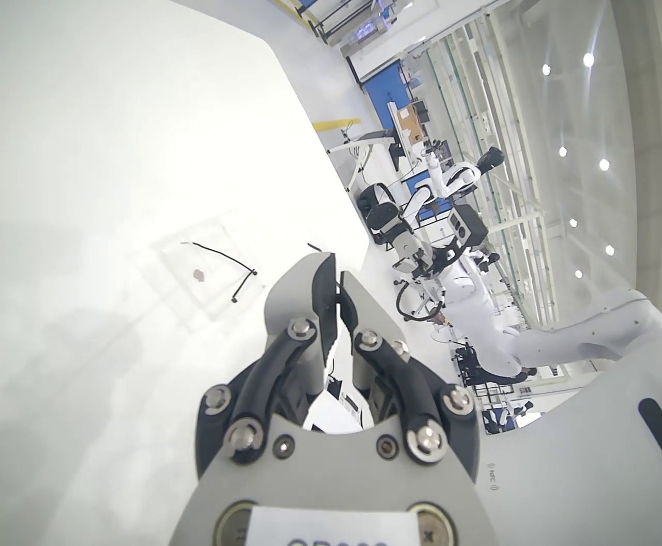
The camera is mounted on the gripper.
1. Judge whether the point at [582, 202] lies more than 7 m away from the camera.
No
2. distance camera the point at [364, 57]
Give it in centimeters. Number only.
434.4
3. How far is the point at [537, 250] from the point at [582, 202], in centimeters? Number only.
121.4
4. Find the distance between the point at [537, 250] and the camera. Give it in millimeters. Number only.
5225
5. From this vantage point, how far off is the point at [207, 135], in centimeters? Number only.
32.5
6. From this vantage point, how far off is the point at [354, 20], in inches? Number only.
142.2
